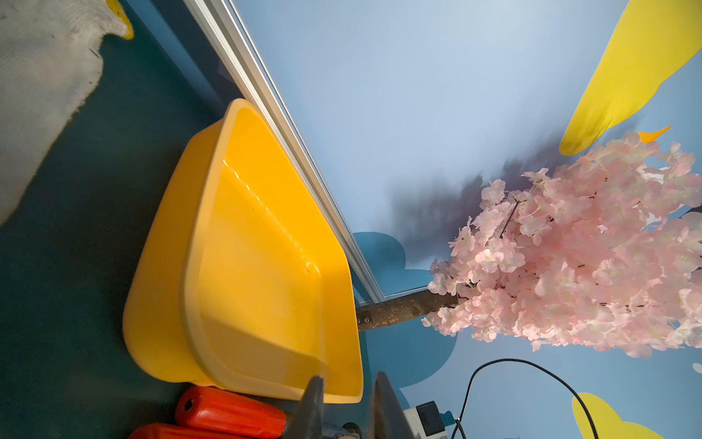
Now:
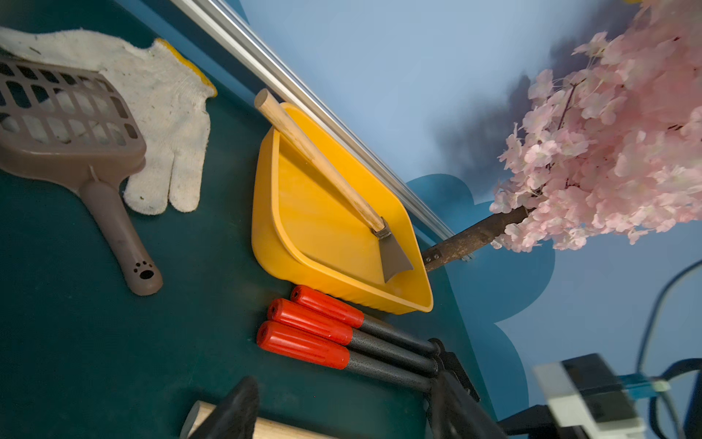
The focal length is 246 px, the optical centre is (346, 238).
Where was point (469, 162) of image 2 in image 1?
[414, 231]
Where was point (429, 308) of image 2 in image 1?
[359, 398]
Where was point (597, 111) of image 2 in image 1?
[531, 231]
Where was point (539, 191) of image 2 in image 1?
[474, 284]
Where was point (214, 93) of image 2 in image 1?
[127, 33]
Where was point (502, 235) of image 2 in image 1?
[433, 314]
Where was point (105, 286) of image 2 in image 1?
out of view
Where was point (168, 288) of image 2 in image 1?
out of view
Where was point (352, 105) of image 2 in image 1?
[324, 136]
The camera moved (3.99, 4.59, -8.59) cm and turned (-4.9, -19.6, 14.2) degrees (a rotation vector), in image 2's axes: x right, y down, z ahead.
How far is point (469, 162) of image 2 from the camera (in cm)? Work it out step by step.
Same point in image 1: (414, 231)
Lens distortion: small
Corrected for the turn = (414, 231) rotated by (4.9, 19.6, -14.2) degrees = (511, 175)
Disparity in x = 511 - 469 = 42 px
Pixels from centre = 511 - 346 = 165 px
Depth = (focal length * move right - pixels from centre * move ahead) / disparity = (246 * 3.99 - 165 * (-8.59)) / 42 = (981.54 - (-1417.35)) / 42 = 2398.89 / 42 = 57.1 cm
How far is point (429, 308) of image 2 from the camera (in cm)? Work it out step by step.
Same point in image 1: (359, 398)
Lens distortion: small, but non-square pixels can throw off triangulation
Depth by eye ≈ 41.1 cm
